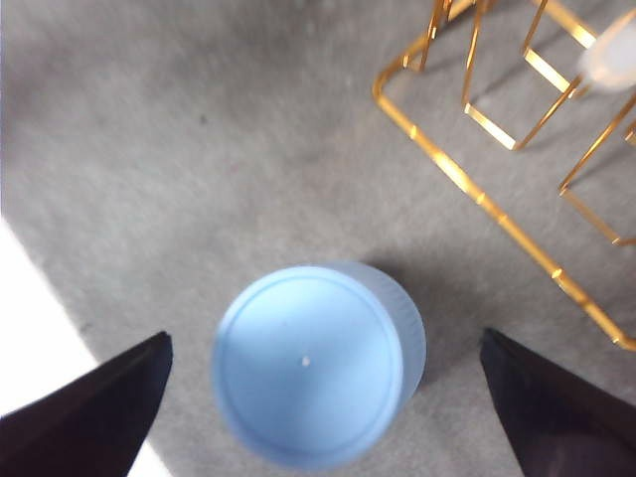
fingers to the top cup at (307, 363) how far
0.018 metres
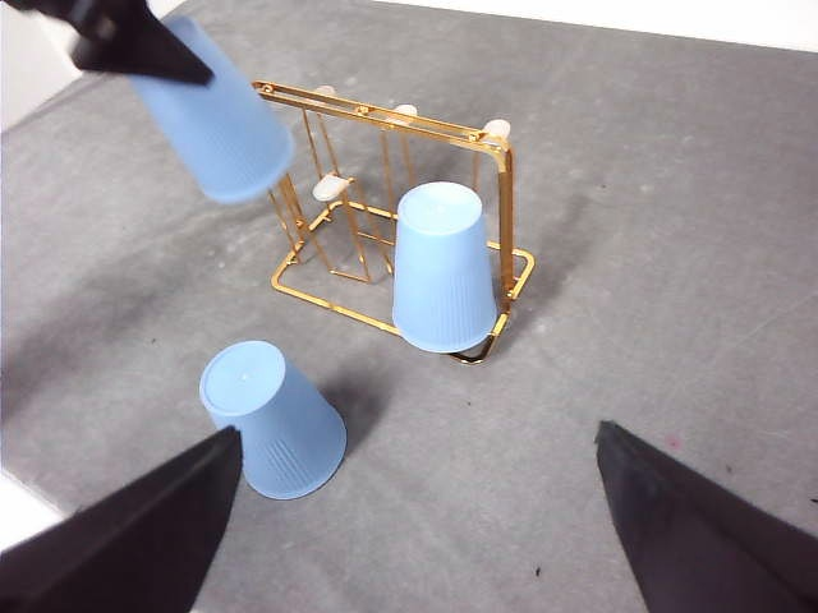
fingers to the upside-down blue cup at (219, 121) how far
0.310 metres
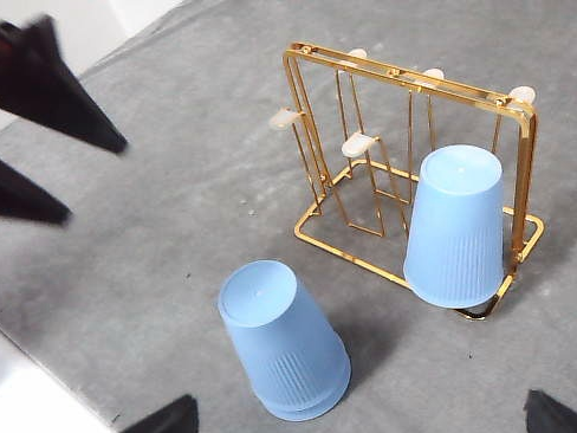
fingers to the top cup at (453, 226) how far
0.270 metres
